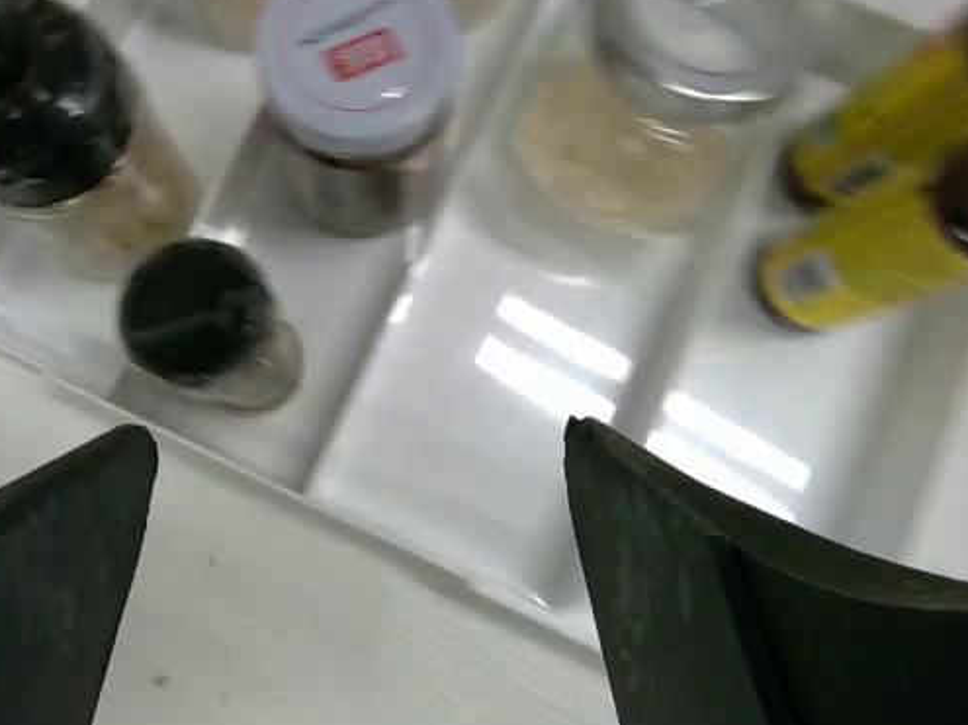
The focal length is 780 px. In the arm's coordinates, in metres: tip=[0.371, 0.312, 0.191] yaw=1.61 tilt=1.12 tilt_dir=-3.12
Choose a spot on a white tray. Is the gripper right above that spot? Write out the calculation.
White tray: pixel (495, 321)
Going straight down, the gripper lands at: (361, 483)
Gap right in the image ≈ 0.054 m
Gap up in the image ≈ 0.063 m
Image right, in the arm's axes = (cos(yaw), sin(yaw)) = (cos(1.61), sin(1.61)) = (-0.039, 0.999)
Image up, in the arm's axes = (-sin(yaw), cos(yaw)) = (-0.999, -0.039)
Move = gap right × image right + gap up × image up = 0.054 × (-0.039, 0.999) + 0.063 × (-0.999, -0.039) = (-0.065, 0.051) m
Target = tip + move = (0.371, 0.312) + (-0.065, 0.051) = (0.306, 0.363) m
Distance to move = √((-0.065)² + 0.051²) = 0.083 m
Lined up (within 0.02 m)? 0.083 ≥ 0.02, so no
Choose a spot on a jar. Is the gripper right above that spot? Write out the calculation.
Jar: pixel (356, 57)
Going straight down, the gripper lands at: (361, 483)
Gap right in the image ≈ 0.000 m
Gap up in the image ≈ 0.115 m
Image right, in the arm's axes = (cos(yaw), sin(yaw)) = (cos(1.61), sin(1.61)) = (-0.039, 0.999)
Image up, in the arm's axes = (-sin(yaw), cos(yaw)) = (-0.999, -0.039)
Move = gap right × image right + gap up × image up = 0.000 × (-0.039, 0.999) + 0.115 × (-0.999, -0.039) = (-0.115, -0.004) m
Target = tip + move = (0.371, 0.312) + (-0.115, -0.004) = (0.256, 0.308) m
Distance to move = √((-0.115)² + (-0.004)²) = 0.115 m
Lined up (within 0.02 m)? 0.115 ≥ 0.02, so no
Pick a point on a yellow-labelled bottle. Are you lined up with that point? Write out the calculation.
Yellow-labelled bottle: pixel (886, 249)
Going straight down, the gripper lands at: (361, 483)
Gap right in the image ≈ 0.163 m
Gap up in the image ≈ 0.065 m
Image right, in the arm's axes = (cos(yaw), sin(yaw)) = (cos(1.61), sin(1.61)) = (-0.039, 0.999)
Image up, in the arm's axes = (-sin(yaw), cos(yaw)) = (-0.999, -0.039)
Move = gap right × image right + gap up × image up = 0.163 × (-0.039, 0.999) + 0.065 × (-0.999, -0.039) = (-0.071, 0.160) m
Target = tip + move = (0.371, 0.312) + (-0.071, 0.160) = (0.300, 0.472) m
Distance to move = √((-0.071)² + 0.160²) = 0.175 m
Lined up (within 0.02 m)? 0.175 ≥ 0.02, so no
